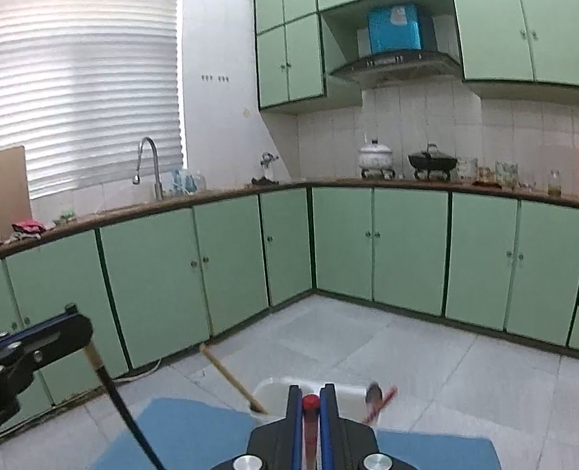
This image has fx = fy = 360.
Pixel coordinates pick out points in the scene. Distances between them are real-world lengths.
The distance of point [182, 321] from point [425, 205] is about 1.38 meters.
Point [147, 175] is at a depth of 2.03 meters.
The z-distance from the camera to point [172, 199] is 1.72 meters.
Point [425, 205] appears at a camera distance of 1.78 meters.
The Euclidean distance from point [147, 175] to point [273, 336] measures 1.22 meters.
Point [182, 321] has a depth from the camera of 1.66 meters.
